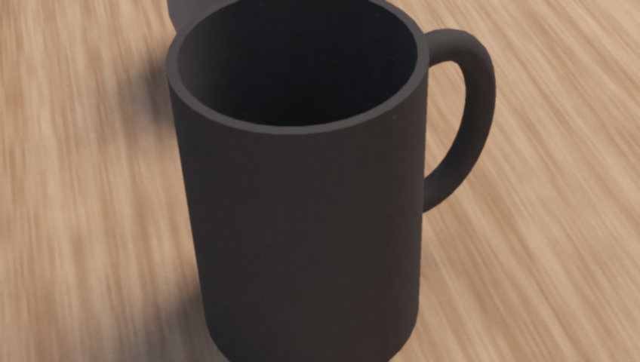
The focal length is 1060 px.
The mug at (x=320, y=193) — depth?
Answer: 271 millimeters.
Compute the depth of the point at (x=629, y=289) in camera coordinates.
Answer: 349 millimeters.
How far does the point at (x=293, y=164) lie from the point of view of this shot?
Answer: 264 millimeters.
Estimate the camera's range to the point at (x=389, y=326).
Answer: 318 millimeters.
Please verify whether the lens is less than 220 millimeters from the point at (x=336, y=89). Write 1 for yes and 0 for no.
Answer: 0
